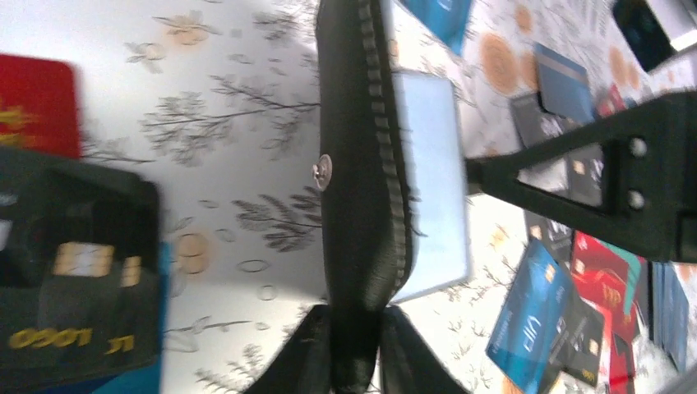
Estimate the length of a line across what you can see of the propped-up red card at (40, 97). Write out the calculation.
Physical size: about 2.6 cm
Endpoints: (40, 59), (40, 151)
Apparent size = 151 - 59 = 92 px
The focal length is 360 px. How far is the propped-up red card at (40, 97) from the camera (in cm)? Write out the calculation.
Distance from the camera = focal length * physical size / apparent size = 360 * 2.6 / 92 = 10.2 cm
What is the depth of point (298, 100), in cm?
14.4
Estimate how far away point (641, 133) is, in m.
0.138
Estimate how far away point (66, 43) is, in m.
0.102
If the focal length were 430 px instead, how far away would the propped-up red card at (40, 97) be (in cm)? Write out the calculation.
Distance from the camera = focal length * physical size / apparent size = 430 * 2.6 / 92 = 12.2 cm
